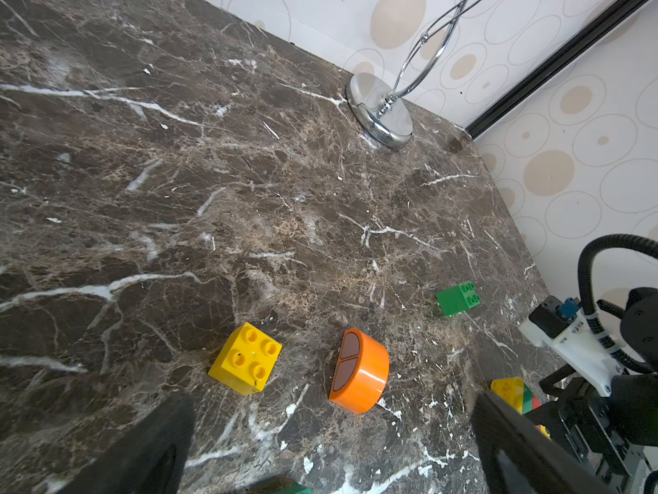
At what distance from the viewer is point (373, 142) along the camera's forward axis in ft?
1.543

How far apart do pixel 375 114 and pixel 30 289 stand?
462 mm

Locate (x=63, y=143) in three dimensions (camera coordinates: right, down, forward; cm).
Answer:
(-20.1, -7.4, 21.5)

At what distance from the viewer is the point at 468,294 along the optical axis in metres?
0.370

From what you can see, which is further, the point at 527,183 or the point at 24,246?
the point at 527,183

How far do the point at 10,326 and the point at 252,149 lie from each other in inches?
9.13

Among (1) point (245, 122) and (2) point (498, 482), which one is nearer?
(2) point (498, 482)

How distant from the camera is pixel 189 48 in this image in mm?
326

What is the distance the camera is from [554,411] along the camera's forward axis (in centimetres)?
27.3

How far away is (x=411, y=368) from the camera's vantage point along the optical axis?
31.6 centimetres

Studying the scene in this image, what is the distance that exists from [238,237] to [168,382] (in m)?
0.121

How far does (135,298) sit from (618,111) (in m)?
0.914

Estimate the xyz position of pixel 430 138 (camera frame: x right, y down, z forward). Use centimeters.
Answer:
(22.0, -22.0, 61.0)

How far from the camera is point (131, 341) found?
18.9cm

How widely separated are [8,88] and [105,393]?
8.68 inches

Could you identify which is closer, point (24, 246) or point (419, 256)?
point (24, 246)

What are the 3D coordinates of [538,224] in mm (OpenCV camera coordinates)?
(531, -53, 711)

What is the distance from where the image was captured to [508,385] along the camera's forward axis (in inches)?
14.40

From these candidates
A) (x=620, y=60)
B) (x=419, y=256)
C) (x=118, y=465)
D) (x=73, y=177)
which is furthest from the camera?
(x=620, y=60)

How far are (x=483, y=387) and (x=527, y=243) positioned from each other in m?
0.509

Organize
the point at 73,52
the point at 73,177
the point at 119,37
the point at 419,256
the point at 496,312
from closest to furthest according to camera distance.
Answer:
the point at 73,177, the point at 73,52, the point at 119,37, the point at 419,256, the point at 496,312

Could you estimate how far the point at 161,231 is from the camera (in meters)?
0.228

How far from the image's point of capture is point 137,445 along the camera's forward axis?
0.229 ft
